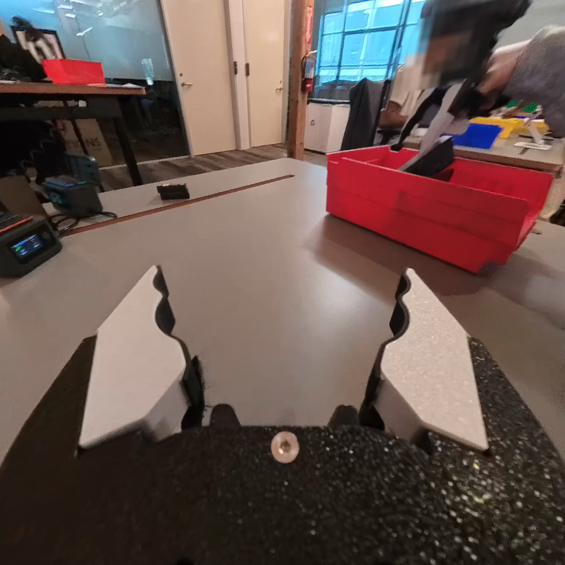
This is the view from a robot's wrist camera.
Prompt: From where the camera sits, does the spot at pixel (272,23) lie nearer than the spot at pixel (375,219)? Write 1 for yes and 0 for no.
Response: 0

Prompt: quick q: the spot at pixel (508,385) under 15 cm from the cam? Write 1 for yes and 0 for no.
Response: 1

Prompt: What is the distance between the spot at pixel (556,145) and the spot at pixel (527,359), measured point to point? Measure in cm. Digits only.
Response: 228.4

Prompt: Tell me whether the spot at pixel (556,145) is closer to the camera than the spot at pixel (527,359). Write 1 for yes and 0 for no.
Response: 0

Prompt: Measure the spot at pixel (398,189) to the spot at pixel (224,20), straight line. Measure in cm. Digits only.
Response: 472.4

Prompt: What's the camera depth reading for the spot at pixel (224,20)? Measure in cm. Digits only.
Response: 331.5

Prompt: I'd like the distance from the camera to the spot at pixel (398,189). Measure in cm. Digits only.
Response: 33.8

